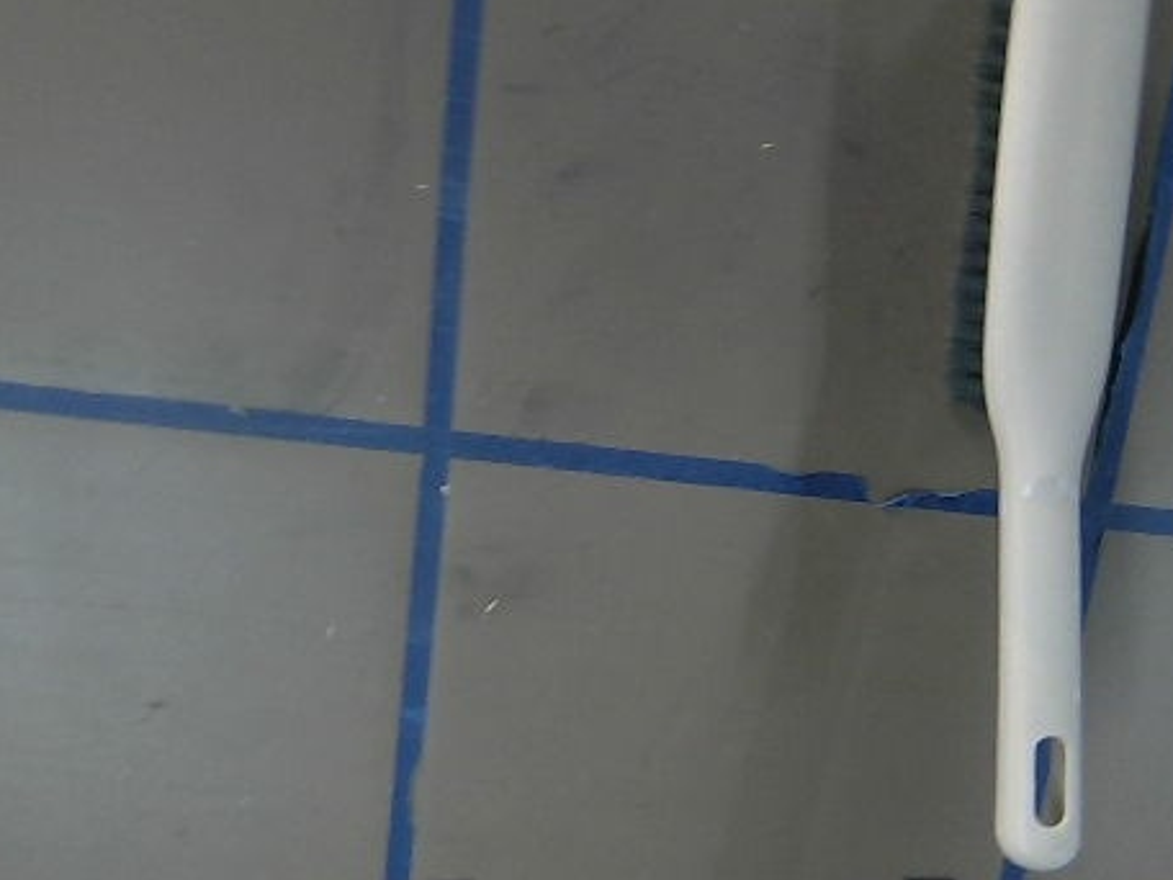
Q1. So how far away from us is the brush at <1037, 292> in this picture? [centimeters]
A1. 35.7 centimeters.

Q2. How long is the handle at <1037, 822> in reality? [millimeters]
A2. 121 millimeters.

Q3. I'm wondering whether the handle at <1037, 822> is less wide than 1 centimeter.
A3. Nope.

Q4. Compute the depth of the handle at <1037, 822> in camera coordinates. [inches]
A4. 14.6 inches.

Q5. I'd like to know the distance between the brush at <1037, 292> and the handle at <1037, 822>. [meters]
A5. 0.163 meters.

